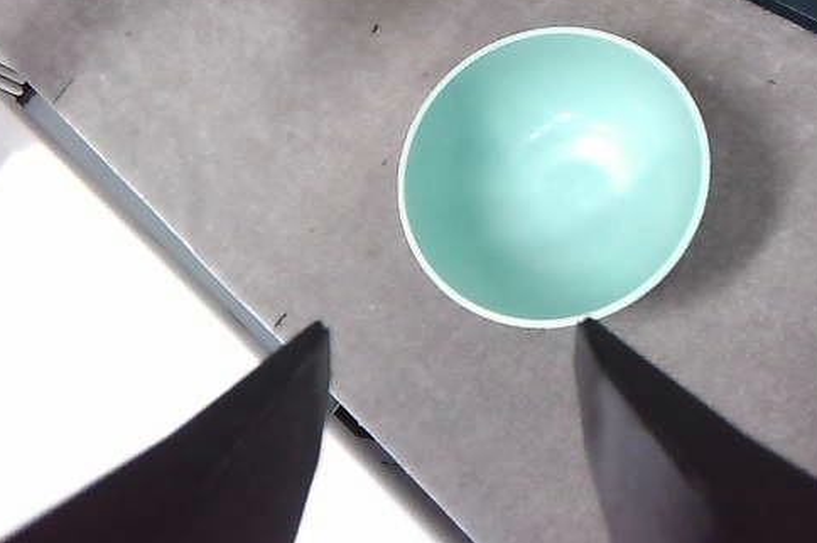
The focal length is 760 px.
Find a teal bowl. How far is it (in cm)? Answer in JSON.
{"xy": [554, 166], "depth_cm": 34.2}
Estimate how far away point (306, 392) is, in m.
0.105
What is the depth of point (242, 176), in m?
0.404
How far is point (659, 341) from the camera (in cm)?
30.9
